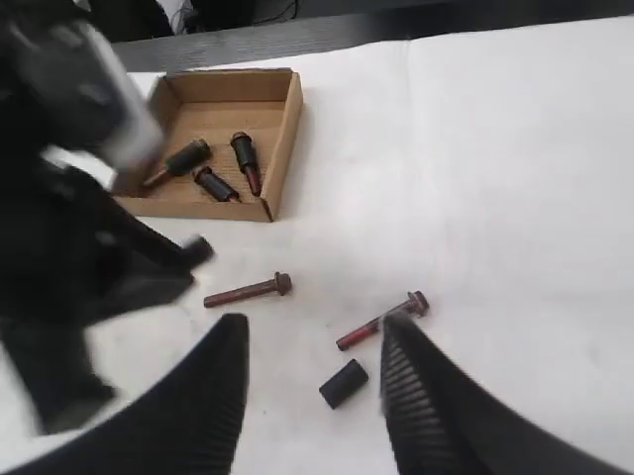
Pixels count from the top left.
[request] what depth is the loose sleeve near column 344, row 382 at
I need it in inches. Answer in a sentence.
[reply] The loose sleeve near column 344, row 382 has a depth from the camera of 13.5 inches.
[request] Depth-wise, how much farther is point column 616, row 244 than point column 418, row 341? I need it in inches. Answer in a sentence.
[reply] Relative to the camera, point column 616, row 244 is deeper than point column 418, row 341 by 10.7 inches.
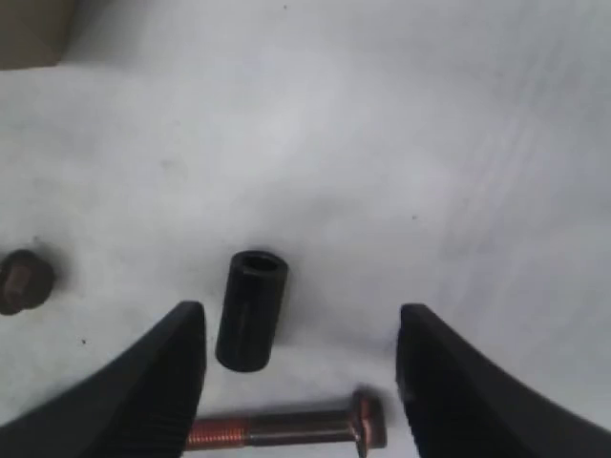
[request] what depth is the black sleeve near column 250, row 309 at
I need it in inches. Answer in a sentence.
[reply] The black sleeve near column 250, row 309 has a depth from the camera of 5.7 inches.
